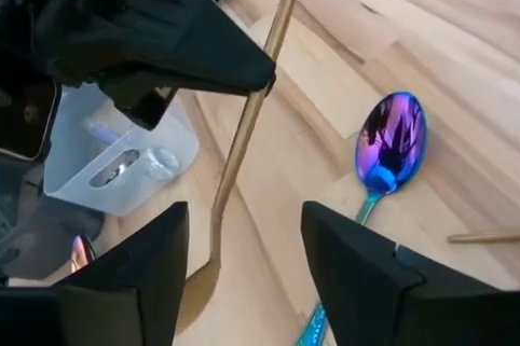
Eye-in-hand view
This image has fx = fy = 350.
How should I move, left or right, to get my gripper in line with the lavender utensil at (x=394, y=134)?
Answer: Looks like right.
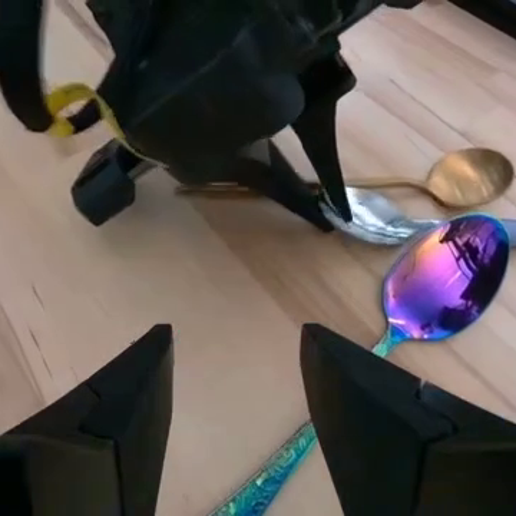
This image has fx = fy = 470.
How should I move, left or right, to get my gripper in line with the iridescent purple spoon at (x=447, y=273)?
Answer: Looks like right.
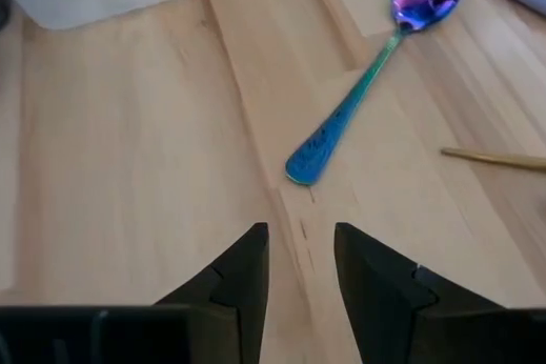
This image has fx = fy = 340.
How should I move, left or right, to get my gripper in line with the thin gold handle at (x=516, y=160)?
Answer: Looks like right.
